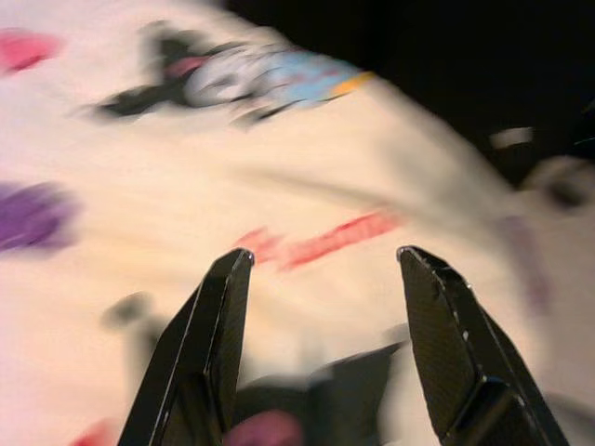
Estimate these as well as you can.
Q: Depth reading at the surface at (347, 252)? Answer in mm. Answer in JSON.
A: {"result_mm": 308}
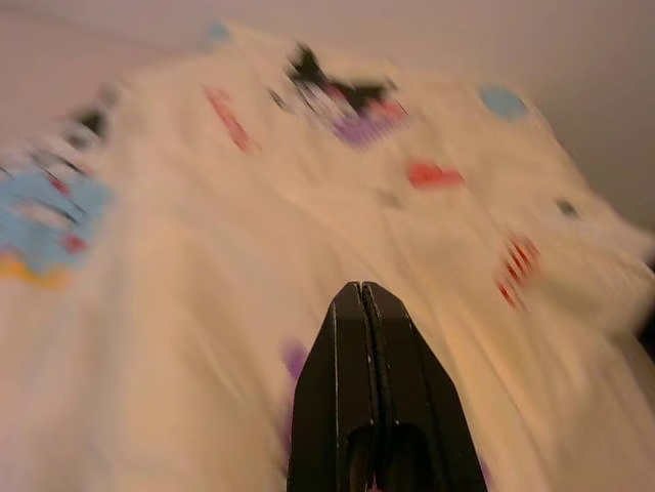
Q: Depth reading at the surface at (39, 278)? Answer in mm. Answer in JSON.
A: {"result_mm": 268}
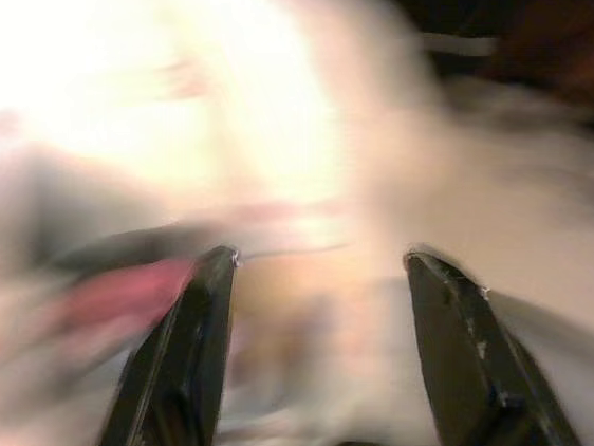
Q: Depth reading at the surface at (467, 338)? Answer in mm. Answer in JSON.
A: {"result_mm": 76}
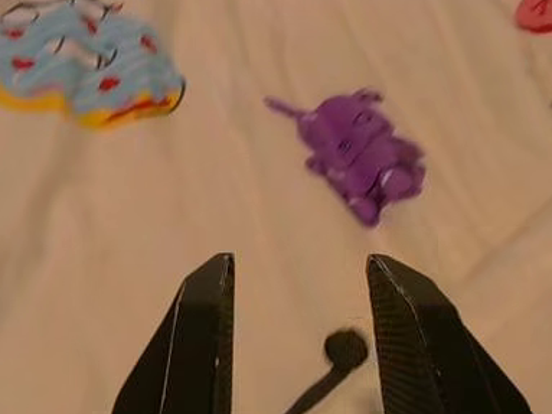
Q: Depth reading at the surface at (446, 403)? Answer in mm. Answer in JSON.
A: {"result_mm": 75}
